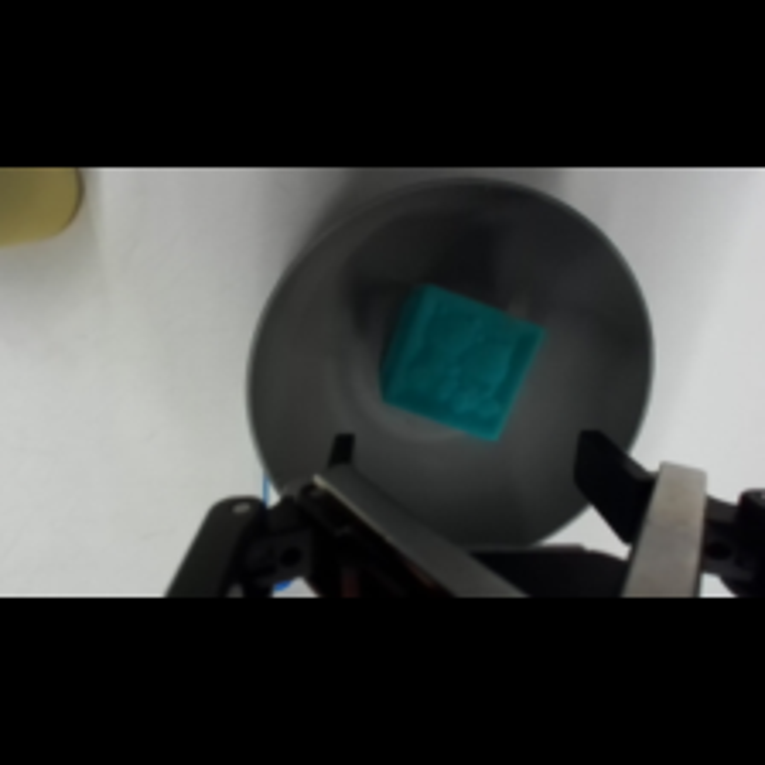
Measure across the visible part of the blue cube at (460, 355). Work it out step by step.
Physical span ≈ 5.6 cm
Edge pixels: (435, 418), (481, 304)
Apparent span = √((481 - 435)² + (418 - 304)²) = 123 px
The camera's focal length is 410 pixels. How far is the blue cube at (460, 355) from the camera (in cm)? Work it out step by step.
Depth = focal length × physical span / apparent span = 410 × 5.6 / 123 = 18.7 cm
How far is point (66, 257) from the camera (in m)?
0.203
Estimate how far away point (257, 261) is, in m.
0.212
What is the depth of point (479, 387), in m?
0.190
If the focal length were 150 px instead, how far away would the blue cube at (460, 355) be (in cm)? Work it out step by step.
Depth = focal length × physical span / apparent span = 150 × 5.6 / 123 = 6.8 cm
